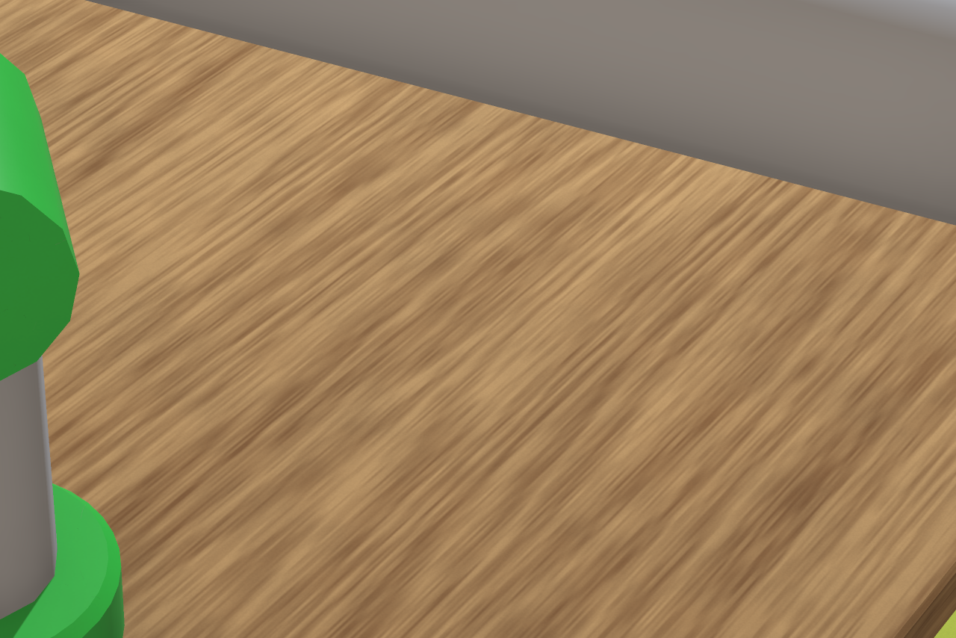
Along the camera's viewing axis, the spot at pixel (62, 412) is 36.8 inches out.
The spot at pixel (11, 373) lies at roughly 28.6 inches from the camera.
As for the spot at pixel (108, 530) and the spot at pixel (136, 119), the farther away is the spot at pixel (136, 119).
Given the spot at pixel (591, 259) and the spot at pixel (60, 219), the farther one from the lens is the spot at pixel (591, 259).
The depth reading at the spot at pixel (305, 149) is 42.4 inches.
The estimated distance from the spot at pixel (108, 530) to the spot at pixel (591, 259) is 10.6 inches.
